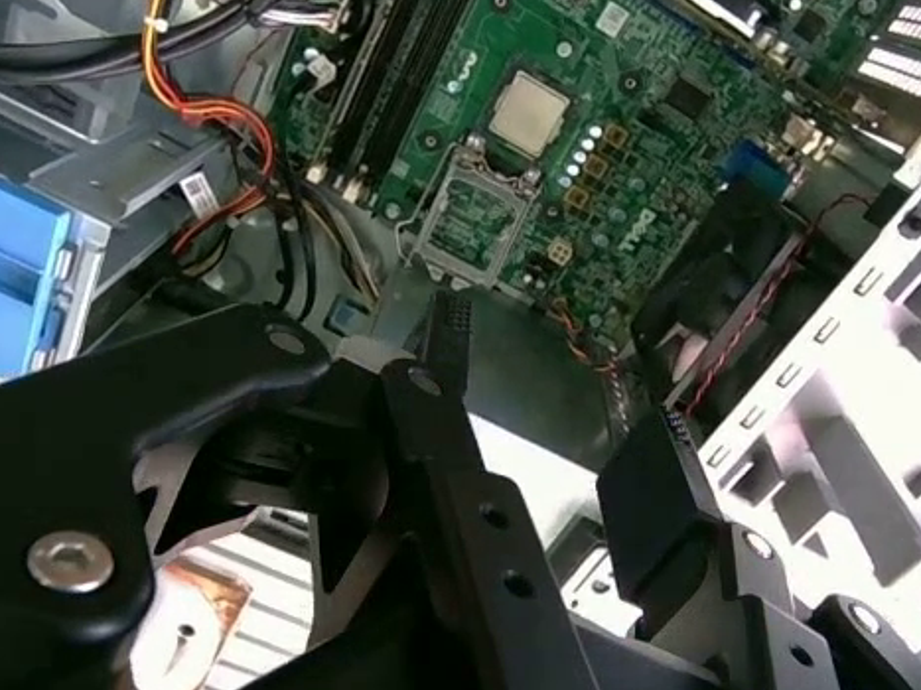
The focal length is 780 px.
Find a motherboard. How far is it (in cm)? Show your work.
Pixel: (543, 127)
Edges: (304, 159), (813, 159)
Size in the image = 813 − 304 = 509 px
Real size ≈ 25.9 cm
Depth = focal length × real size ÷ size in the image = 780 × 25.9 ÷ 509 = 39.7 cm
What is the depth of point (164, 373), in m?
0.089
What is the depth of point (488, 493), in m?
0.091
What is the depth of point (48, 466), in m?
0.071
